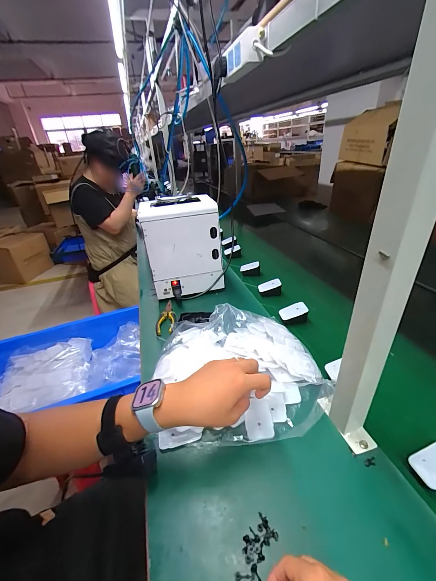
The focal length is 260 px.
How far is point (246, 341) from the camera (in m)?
0.469
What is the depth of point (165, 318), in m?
0.692
